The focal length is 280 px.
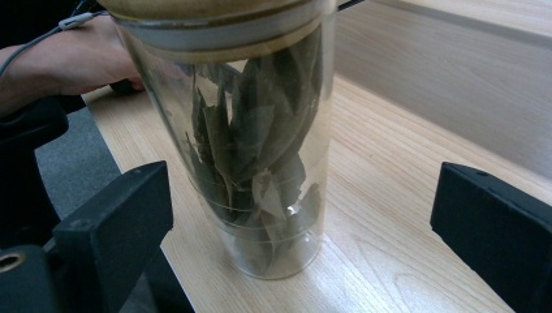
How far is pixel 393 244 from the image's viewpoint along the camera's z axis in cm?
17.2

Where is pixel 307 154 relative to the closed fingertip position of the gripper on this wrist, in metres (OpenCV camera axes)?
(0.004, -0.007, -0.004)

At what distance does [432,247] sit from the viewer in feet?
0.55

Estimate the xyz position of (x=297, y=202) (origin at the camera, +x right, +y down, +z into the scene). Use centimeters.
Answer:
(1.0, 2.0, 12.3)

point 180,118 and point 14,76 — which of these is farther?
point 14,76

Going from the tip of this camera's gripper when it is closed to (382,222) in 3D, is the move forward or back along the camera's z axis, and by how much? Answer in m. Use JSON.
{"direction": "forward", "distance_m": 0.071}

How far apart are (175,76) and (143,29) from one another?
13 mm

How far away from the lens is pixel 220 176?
10.1cm

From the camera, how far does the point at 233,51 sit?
0.07m

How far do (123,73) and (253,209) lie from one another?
0.740 ft

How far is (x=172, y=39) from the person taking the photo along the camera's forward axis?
6.7 centimetres

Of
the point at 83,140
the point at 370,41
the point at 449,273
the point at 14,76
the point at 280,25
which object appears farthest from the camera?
the point at 83,140

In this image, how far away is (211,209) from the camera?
0.12 metres

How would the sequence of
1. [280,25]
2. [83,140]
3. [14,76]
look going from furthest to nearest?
[83,140], [14,76], [280,25]

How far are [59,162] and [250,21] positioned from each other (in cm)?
144.9

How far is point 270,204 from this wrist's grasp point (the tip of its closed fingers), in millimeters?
17

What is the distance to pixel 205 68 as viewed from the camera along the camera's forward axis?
7.2 centimetres

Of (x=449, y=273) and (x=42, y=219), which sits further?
(x=42, y=219)

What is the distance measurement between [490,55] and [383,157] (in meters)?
0.21

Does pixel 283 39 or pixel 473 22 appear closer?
pixel 283 39

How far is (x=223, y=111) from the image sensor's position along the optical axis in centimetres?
8.2

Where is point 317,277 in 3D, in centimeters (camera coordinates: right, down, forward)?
(2.4, 7.0, 16.3)

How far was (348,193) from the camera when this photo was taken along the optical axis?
0.20 m

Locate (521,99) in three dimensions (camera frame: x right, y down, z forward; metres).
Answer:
(0.221, -0.051, 0.252)

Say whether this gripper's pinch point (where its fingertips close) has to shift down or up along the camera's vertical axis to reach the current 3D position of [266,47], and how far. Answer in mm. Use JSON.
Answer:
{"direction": "up", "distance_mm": 34}

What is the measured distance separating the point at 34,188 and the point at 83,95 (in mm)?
125
